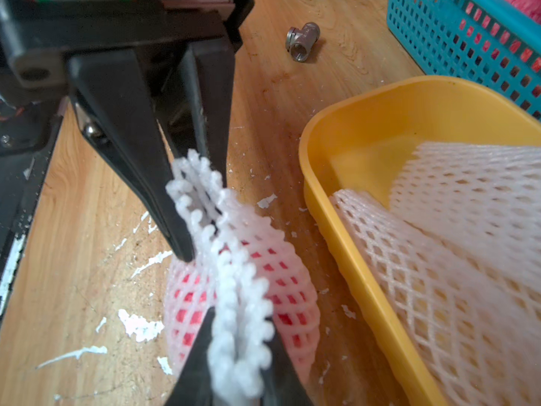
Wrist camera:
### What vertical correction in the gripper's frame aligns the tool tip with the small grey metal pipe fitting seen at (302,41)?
Move the gripper 8 cm up.

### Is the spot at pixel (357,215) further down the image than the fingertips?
No.

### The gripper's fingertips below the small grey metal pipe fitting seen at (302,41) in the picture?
Yes.

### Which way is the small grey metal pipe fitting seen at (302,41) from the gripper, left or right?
The answer is right.

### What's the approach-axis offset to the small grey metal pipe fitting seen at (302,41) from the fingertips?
Estimated 30 cm.

